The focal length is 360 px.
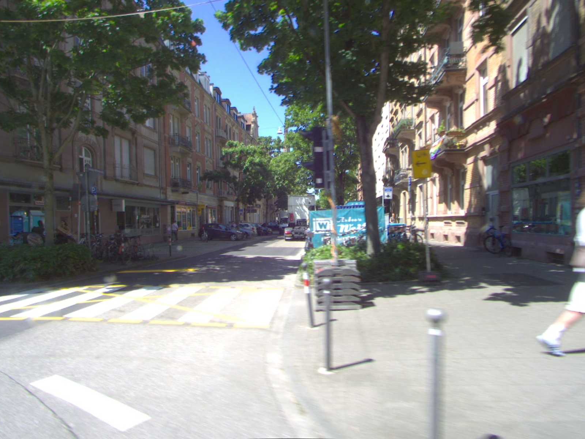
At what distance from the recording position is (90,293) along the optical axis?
324 inches

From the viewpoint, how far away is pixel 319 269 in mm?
6491

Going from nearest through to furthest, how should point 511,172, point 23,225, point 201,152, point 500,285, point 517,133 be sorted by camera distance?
point 500,285 → point 517,133 → point 511,172 → point 23,225 → point 201,152

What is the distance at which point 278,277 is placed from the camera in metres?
10.7

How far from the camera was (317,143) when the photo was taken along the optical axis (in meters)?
6.82

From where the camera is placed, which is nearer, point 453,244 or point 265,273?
point 265,273

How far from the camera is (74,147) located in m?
19.8

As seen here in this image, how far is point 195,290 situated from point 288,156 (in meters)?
24.9

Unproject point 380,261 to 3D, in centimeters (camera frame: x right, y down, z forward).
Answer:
(229, 105, 931)

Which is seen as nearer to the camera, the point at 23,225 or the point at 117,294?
the point at 117,294

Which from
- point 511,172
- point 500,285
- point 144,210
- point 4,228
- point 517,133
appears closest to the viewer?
point 500,285

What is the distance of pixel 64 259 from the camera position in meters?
11.0

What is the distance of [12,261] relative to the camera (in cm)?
1009

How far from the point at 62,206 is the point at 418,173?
18.2 metres

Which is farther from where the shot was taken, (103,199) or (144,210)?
(144,210)

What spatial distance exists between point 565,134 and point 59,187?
69.4 feet

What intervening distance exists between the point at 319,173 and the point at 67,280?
8.54 m

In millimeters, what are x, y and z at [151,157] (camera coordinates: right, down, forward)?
(-11274, -4807, 28763)

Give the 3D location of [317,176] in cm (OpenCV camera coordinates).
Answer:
(48, -79, 685)

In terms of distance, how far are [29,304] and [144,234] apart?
2000 cm

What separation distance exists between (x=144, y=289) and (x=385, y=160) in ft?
114

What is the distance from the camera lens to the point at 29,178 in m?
16.8

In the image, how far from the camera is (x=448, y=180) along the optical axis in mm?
18249
